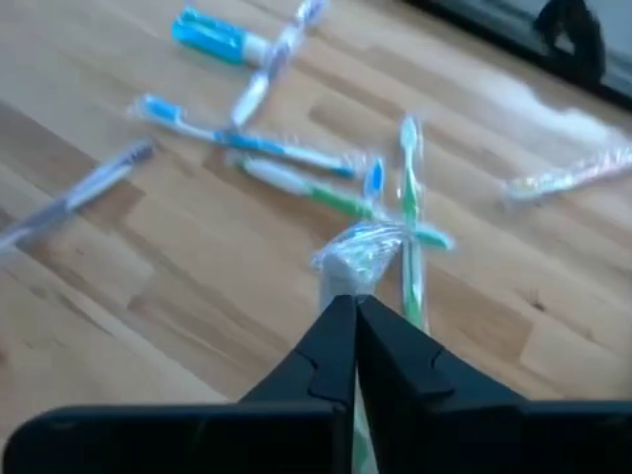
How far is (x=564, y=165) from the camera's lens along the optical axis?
37.6 cm

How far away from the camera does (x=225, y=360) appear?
0.29 m

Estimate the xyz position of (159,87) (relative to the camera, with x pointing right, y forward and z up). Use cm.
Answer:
(-14.1, 38.3, 13.5)

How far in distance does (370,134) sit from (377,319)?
0.31 meters

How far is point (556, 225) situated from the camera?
1.153 feet

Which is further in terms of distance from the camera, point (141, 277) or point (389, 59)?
point (389, 59)

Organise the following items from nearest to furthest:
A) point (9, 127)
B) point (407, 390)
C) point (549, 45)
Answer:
point (407, 390) → point (9, 127) → point (549, 45)

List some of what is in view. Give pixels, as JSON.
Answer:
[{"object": "wrapped toothbrush", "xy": [353, 253]}]

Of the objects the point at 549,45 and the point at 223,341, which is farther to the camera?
the point at 549,45

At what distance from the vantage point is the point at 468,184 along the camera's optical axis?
0.36m

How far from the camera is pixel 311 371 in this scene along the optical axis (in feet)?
0.21

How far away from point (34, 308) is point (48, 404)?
0.222 feet

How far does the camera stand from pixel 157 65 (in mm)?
393

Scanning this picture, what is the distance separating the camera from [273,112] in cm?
37.9

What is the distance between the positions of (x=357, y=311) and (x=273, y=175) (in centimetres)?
26.3

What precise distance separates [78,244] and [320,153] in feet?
0.66

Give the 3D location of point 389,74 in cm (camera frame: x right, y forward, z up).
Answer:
(7.0, 40.5, 15.5)

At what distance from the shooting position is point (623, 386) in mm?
302
